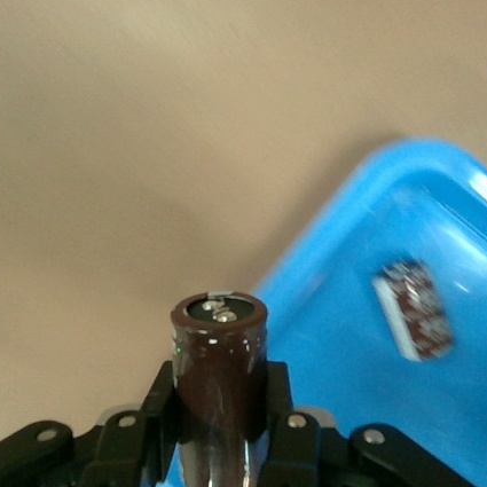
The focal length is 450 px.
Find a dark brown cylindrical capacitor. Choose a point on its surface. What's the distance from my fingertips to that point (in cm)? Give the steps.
Where the fingertips would meet: pixel (223, 403), depth ≈ 16.4 cm
Dark brown cylindrical capacitor: pixel (220, 368), depth ≈ 12.5 cm
Ahead = object depth - fingertip depth = 12.5 - 16.4 = -3.9 cm
Right of the fingertips ≈ 0.2 cm
Down from the fingertips ≈ -2.5 cm
Straight-line distance = √(ahead² + right² + down²) = √((-3.9)² + 0.2² + (-2.5)²) = 4.6 cm
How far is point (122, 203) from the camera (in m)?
0.271
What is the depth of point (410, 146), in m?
0.210
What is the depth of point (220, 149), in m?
0.257
